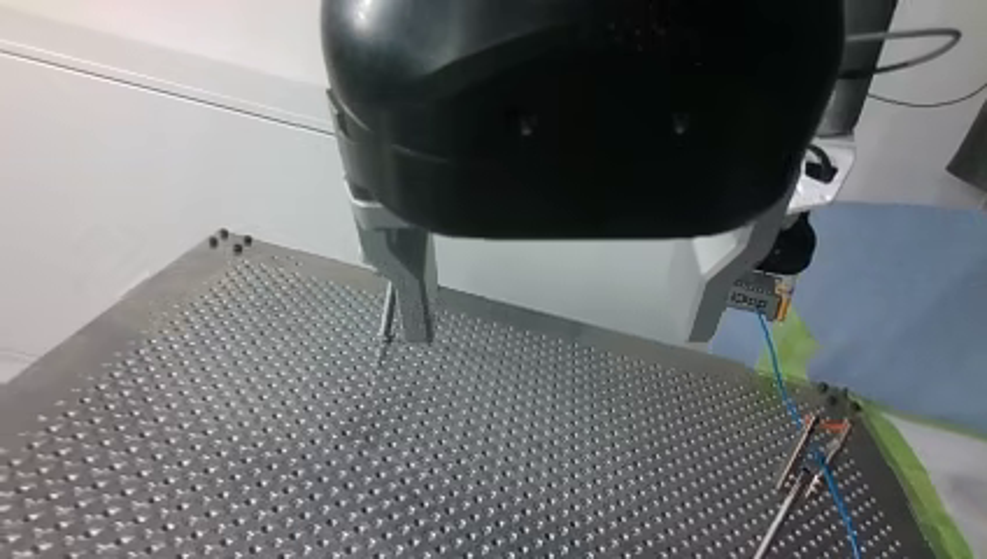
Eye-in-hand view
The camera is 15.8 in above the table.
